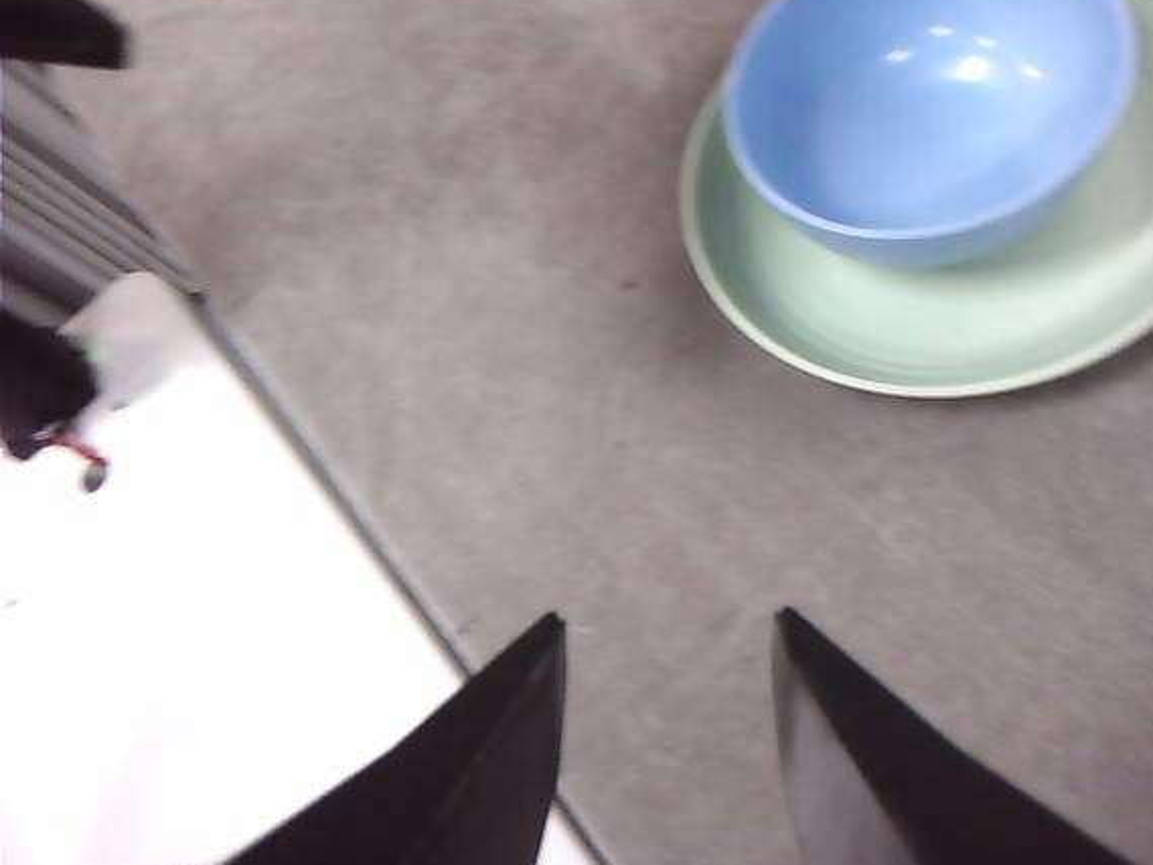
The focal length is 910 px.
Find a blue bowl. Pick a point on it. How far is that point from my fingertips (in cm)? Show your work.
Where the fingertips would meet: pixel (671, 641), depth ≈ 12.3 cm
Blue bowl: pixel (925, 90), depth ≈ 36.8 cm
Ahead = object depth - fingertip depth = 36.8 - 12.3 = 24.5 cm
Right of the fingertips ≈ 10.4 cm
Down from the fingertips ≈ -16.3 cm
Distance = √(ahead² + right² + down²) = √(24.5² + 10.4² + (-16.3)²) = 31.2 cm
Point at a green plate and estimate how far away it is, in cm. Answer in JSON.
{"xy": [1016, 319], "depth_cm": 32.8}
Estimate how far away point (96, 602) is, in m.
0.423
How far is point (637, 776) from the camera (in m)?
0.316
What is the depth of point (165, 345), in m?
0.476
